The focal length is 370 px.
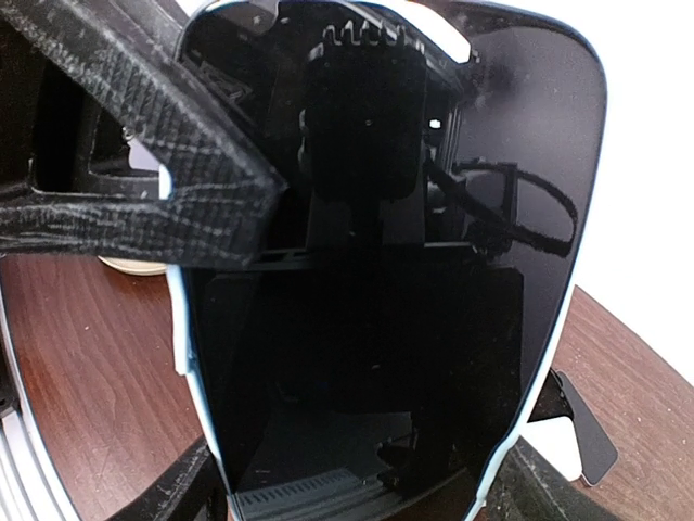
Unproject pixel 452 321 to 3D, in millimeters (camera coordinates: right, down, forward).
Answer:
(20, 13, 70)

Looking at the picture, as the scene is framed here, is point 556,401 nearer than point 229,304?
No

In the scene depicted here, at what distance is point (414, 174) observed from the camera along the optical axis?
6.4cm

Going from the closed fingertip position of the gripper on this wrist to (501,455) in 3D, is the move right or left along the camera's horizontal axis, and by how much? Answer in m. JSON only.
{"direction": "right", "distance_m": 0.037}

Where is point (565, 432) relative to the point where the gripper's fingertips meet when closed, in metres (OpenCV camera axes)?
(0.218, 0.125, 0.214)

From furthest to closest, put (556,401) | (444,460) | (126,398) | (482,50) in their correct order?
(556,401), (126,398), (444,460), (482,50)

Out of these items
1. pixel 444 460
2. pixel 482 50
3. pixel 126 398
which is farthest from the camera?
pixel 126 398

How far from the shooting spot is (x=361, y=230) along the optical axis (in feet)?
0.217

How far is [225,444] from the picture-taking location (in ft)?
0.242

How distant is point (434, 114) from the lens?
0.061 meters

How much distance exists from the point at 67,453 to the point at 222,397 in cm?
33.7

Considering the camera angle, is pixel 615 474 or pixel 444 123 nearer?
pixel 444 123

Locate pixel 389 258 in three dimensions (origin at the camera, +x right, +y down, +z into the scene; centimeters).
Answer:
(0.7, 0.0, 6.8)

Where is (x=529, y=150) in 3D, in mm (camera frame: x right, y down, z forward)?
(32, -20, 60)

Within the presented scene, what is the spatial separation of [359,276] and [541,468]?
60 mm

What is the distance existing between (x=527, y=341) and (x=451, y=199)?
3.3 centimetres

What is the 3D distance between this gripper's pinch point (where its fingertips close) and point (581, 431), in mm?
401

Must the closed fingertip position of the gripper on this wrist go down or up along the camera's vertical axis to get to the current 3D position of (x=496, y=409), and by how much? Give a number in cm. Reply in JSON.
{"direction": "up", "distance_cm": 2.1}

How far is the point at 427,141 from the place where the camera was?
0.205 ft

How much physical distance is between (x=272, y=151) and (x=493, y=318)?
0.052 meters

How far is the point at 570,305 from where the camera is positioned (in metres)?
0.503

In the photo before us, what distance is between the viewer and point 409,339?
72 millimetres

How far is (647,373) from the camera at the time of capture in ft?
1.403

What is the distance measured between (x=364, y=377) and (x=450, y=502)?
0.047 metres

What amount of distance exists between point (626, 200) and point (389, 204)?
57.2cm

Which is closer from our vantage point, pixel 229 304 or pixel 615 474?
pixel 229 304

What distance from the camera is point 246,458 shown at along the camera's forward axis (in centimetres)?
7.6
